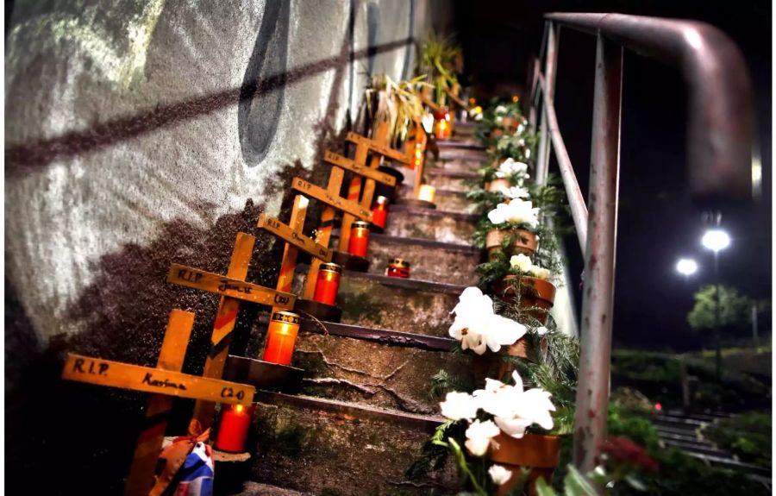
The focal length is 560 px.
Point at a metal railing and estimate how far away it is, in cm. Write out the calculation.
Location: (598, 216)
Opposite edges: (574, 461), (671, 20)
Size in pixels = √((671 - 574)² + (461 - 20)²) = 452 px
Physical size ≈ 84.1 cm
Distance from the camera = focal length × physical size / size in pixels = 560 × 84.1 / 452 = 104.2 cm
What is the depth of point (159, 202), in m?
1.49
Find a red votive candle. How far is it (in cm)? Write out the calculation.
Location: (281, 337)
Opposite edges: (275, 362), (287, 311)
Size in pixels = √((287 - 275)² + (362 - 311)²) = 52 px
Physical size ≈ 15.5 cm
Distance from the camera = focal length × physical size / size in pixels = 560 × 15.5 / 52 = 166.9 cm
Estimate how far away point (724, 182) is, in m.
0.81
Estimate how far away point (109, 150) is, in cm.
131.2
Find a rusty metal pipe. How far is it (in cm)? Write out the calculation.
Location: (601, 259)
Opposite edges: (584, 473), (611, 41)
Size in pixels = √((611 - 584)² + (473 - 41)²) = 433 px
Physical size ≈ 84.6 cm
Distance from the camera = focal length × physical size / size in pixels = 560 × 84.6 / 433 = 109.4 cm
